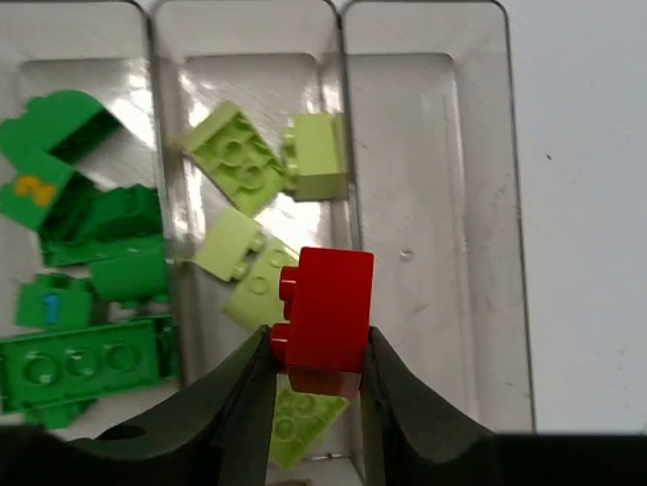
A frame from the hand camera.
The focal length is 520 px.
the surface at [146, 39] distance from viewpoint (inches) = 9
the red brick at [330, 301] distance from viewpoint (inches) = 5
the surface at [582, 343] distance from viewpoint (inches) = 12
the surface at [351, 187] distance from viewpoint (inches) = 9
